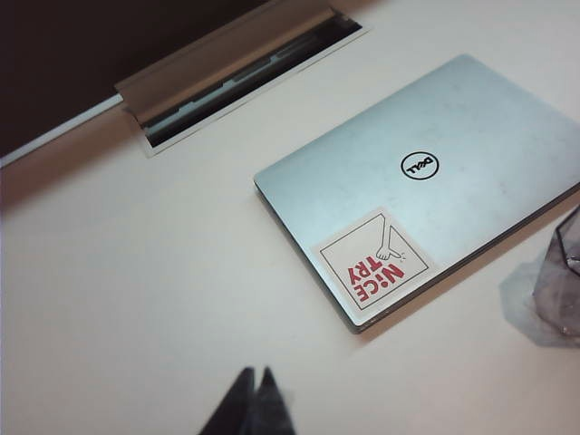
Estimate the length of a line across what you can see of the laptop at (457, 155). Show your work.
Physical size ~ 32.5 cm
Edge pixels: (304, 256), (542, 100)
Size in the image = sqrt((542 - 304)**2 + (256 - 100)**2) = 285 px
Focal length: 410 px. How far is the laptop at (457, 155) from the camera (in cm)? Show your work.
Distance from the camera = focal length * physical size / size in the image = 410 * 32.5 / 285 = 46.8 cm
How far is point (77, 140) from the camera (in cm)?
64.3
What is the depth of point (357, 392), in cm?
36.2
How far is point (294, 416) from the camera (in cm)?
36.2
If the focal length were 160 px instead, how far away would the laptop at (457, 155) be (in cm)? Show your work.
Distance from the camera = focal length * physical size / size in the image = 160 * 32.5 / 285 = 18.2 cm
